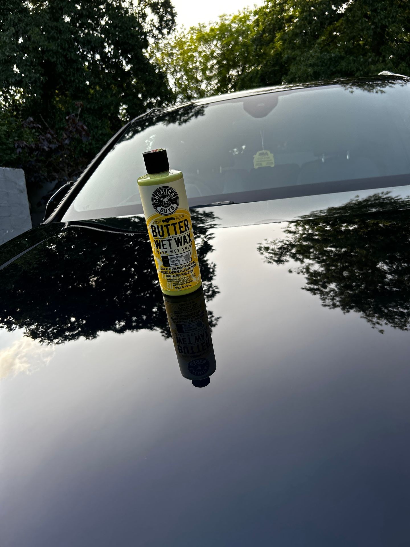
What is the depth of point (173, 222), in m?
0.96
